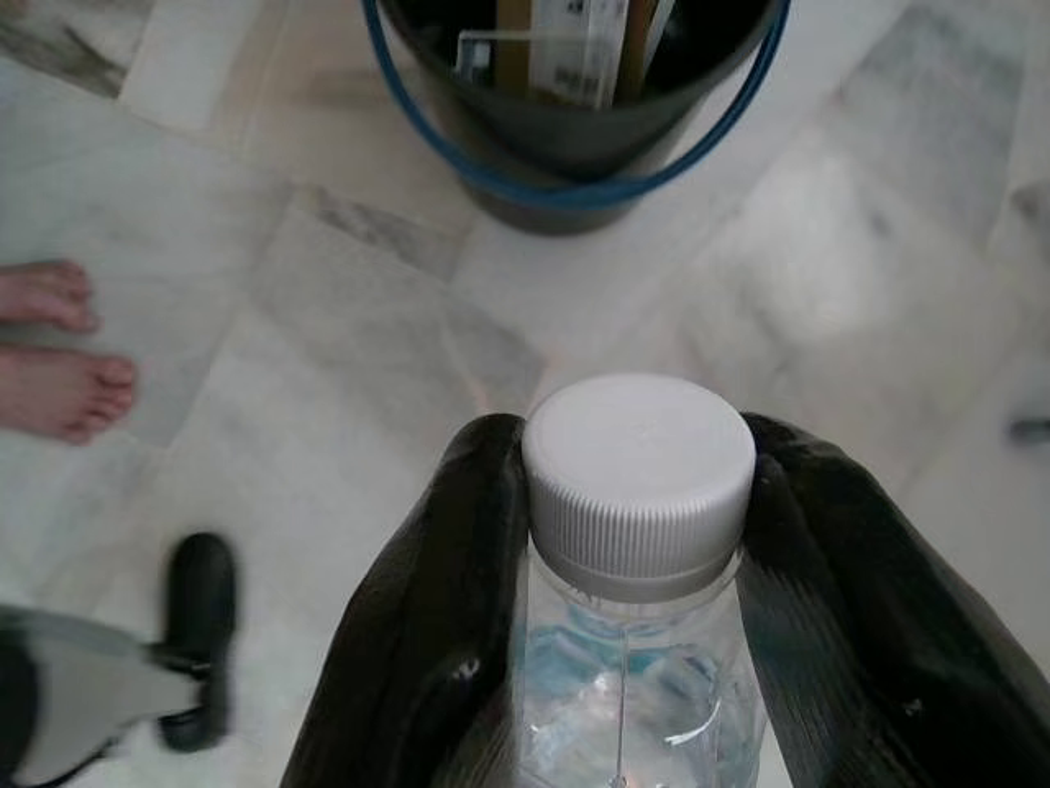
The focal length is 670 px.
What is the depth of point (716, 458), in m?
0.081
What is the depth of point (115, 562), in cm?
65.7
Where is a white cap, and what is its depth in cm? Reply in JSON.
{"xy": [640, 460], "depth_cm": 8.1}
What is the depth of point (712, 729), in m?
0.102
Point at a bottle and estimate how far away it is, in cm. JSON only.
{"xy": [635, 688], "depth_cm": 9.7}
